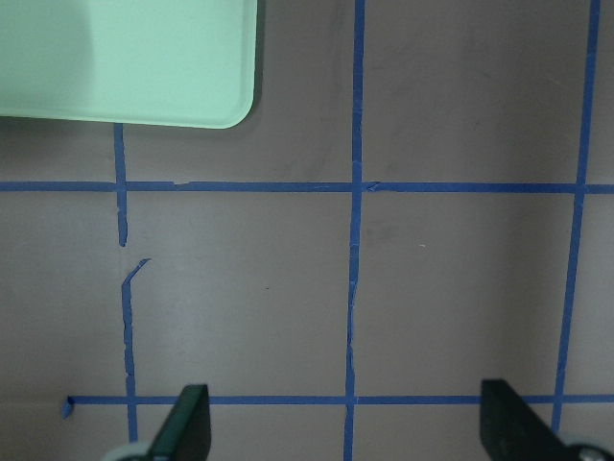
1. What's the distance to pixel column 56, row 428 from the camera position, in millimeters? Leave out the unit.
478
2. I'd like the distance from the camera to pixel column 206, row 59. (in millimeters) Leave out the unit.
434
3. How far apart, point to point, are pixel column 206, row 59 and pixel column 346, row 201, in millimeters? Leave out the unit.
196
4. I'm wondering how far pixel column 56, row 428 is from pixel column 514, row 367. (in millimeters) Leave out the unit.
500
5. camera to pixel column 562, row 180 distance pls
(in millimeters) Leave out the unit.
458
6. What depth would a depth sensor at the camera report for pixel column 53, row 60, in millimeters? Leave out the unit.
432
7. the depth at pixel column 514, row 367, in millimeters? Leave out the unit.
481
8. Give me the direct distance from pixel column 562, row 180 to pixel column 53, row 60. (in millimeters) Leave out the unit.
524
